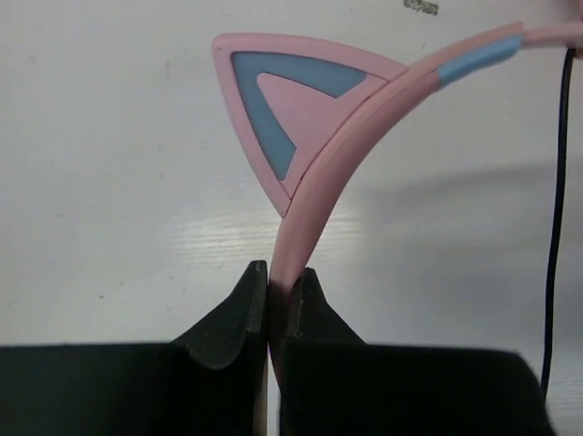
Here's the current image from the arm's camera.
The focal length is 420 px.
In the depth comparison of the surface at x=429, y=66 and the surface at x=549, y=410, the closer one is the surface at x=429, y=66.
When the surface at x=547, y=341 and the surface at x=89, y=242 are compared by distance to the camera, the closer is the surface at x=547, y=341.
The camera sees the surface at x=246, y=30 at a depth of 39.1cm.
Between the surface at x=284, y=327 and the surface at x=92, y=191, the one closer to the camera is the surface at x=284, y=327.
